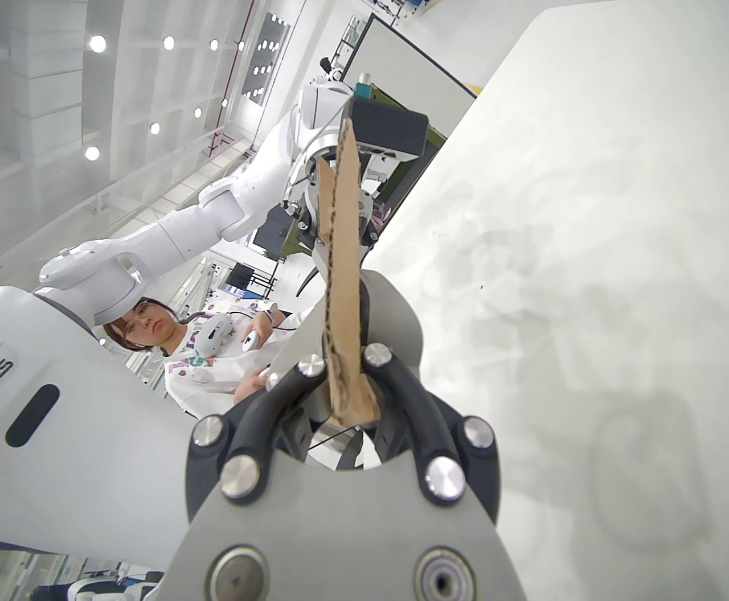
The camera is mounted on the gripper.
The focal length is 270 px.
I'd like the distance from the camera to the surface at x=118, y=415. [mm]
331 mm

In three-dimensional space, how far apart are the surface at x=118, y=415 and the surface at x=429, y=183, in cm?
62.8 cm

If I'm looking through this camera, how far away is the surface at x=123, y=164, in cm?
421.5 cm

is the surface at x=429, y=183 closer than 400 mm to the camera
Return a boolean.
false

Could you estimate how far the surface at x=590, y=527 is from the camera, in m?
0.147 m

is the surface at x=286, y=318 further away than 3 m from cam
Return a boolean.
false

